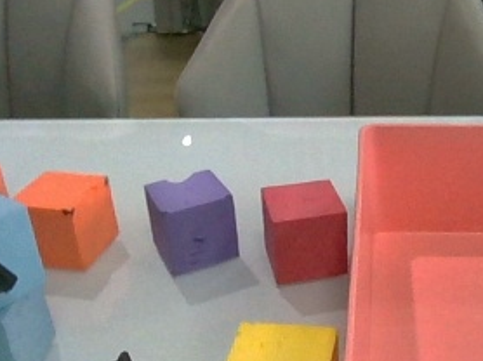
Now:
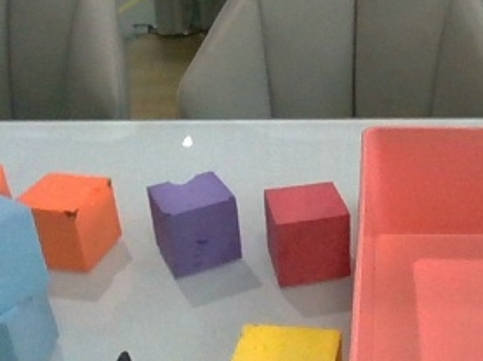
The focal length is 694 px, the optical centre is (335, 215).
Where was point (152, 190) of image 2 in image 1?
[149, 188]
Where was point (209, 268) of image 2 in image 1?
[206, 266]
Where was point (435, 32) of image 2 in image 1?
[433, 29]
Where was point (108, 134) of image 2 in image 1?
[106, 132]
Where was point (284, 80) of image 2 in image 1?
[282, 78]
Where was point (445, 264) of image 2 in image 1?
[443, 262]
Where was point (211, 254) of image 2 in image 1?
[208, 252]
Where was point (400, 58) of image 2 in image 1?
[398, 55]
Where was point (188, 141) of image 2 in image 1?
[187, 139]
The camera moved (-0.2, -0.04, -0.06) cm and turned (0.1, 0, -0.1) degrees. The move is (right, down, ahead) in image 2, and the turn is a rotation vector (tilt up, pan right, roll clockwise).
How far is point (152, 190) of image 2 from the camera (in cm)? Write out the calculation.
Match in image 1: (149, 188)
Lens distortion: small
Without the rotation = (149, 188) rotated by (-0.1, 0, 0.1) degrees = (149, 189)
Shift in x = 149 - 152 = -3 px, too small to triangulate
Estimated depth ≈ 58.5 cm
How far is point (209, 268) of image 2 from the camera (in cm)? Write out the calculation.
Match in image 1: (206, 266)
Lens distortion: small
Without the rotation = (206, 266) rotated by (-0.1, 0, 0.1) degrees = (206, 267)
Shift in x = 206 - 209 = -3 px, too small to triangulate
Estimated depth ≈ 58.9 cm
